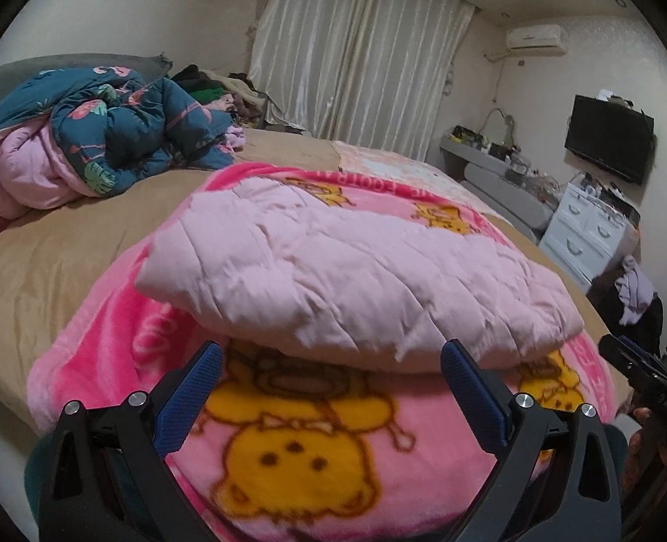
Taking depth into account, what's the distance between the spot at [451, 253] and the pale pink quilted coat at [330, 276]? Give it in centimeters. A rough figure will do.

around 19cm

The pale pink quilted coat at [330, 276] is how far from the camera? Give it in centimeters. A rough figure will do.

around 24cm

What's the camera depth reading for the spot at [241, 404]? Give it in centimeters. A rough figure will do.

around 22cm

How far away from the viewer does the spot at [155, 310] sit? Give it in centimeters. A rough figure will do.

around 26cm

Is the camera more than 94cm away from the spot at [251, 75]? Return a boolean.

true

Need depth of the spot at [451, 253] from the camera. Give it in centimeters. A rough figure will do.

around 33cm

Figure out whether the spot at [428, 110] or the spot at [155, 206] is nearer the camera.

the spot at [155, 206]

